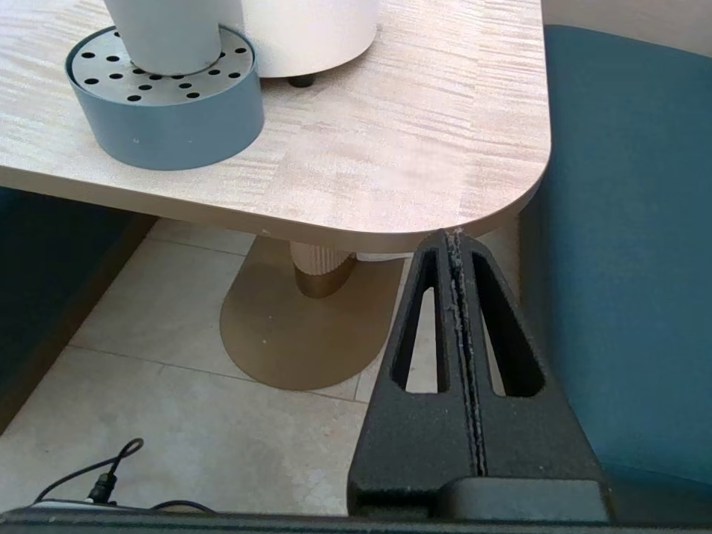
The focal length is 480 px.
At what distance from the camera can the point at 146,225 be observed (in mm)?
1256

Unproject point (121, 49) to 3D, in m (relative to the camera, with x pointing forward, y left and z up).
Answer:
(0.346, 0.161, 0.150)

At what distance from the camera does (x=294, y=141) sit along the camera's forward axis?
370 millimetres

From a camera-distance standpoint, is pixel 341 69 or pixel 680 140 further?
pixel 680 140

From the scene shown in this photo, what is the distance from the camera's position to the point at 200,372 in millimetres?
1030

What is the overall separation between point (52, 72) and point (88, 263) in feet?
2.369

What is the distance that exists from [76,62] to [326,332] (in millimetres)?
814

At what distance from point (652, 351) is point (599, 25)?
3.542 feet

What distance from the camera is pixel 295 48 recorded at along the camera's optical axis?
38.4cm

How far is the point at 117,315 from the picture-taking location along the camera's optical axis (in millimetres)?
1123

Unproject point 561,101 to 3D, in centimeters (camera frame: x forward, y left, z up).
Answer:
(96.3, -43.0, 34.8)

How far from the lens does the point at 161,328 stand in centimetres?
110.1

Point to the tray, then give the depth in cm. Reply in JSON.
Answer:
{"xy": [164, 126], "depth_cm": 31.0}

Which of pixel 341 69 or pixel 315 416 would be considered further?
pixel 315 416

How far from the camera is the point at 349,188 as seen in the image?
1.104ft

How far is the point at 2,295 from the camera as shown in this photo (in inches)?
33.63

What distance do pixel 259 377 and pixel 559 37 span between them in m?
1.090

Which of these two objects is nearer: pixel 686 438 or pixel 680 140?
pixel 686 438
